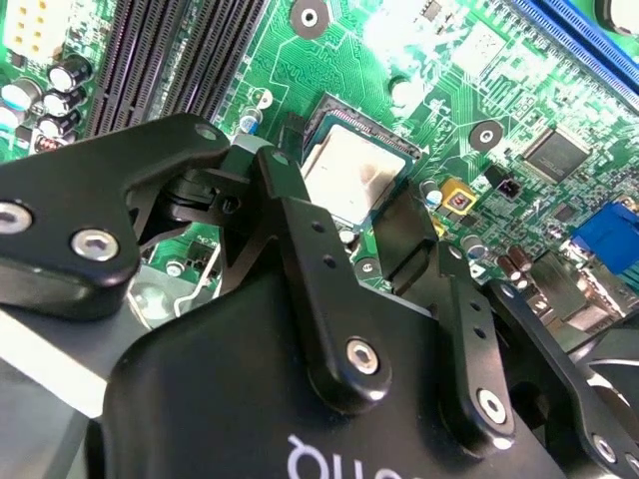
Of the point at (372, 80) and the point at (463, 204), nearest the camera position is the point at (372, 80).
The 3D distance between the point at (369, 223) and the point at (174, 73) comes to nine centimetres.
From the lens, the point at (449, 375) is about eight centimetres away.
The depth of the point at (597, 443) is nine centimetres.
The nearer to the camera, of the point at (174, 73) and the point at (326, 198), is the point at (174, 73).
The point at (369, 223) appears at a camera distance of seventeen centimetres.
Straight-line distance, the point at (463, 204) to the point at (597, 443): nine centimetres.
